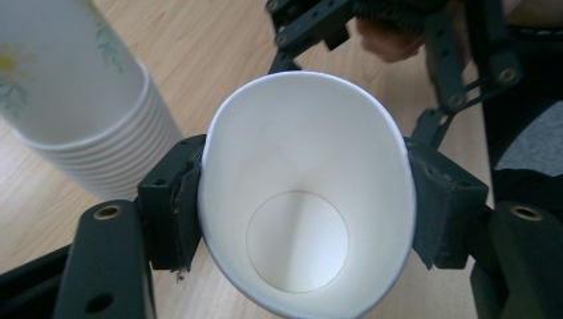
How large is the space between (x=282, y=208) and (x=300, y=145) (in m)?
0.032

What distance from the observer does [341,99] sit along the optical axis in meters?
0.099

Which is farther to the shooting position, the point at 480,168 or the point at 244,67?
the point at 244,67

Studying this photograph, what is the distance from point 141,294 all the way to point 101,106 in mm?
115

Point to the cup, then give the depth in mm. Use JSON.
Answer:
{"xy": [306, 200], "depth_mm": 130}

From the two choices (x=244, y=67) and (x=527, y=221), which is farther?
(x=244, y=67)

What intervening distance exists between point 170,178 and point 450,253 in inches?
2.94

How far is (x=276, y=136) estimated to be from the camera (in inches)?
4.29

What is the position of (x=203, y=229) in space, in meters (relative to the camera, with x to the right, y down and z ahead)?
(-0.022, 0.020, 0.082)

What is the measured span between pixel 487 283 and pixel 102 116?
0.157m

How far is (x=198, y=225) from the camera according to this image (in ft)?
0.284

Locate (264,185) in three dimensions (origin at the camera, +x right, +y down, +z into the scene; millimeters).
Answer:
(-7, 11, 124)

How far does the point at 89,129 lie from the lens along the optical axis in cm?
13.6

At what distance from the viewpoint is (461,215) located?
7.0 centimetres

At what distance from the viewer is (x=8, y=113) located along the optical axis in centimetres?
12.3

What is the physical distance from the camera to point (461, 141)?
9.60 inches

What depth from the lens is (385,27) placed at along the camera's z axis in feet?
0.570

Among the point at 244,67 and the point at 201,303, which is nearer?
the point at 201,303
